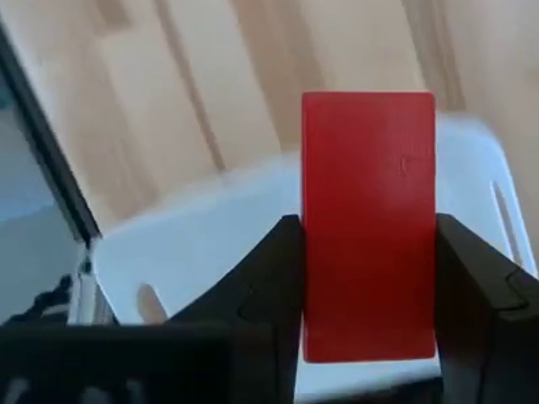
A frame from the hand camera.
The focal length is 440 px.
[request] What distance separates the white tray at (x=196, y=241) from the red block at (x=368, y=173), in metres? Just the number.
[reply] 0.142
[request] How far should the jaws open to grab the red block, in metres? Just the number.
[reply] 0.029
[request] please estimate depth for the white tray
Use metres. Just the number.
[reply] 0.217
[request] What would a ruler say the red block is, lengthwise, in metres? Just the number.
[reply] 0.059
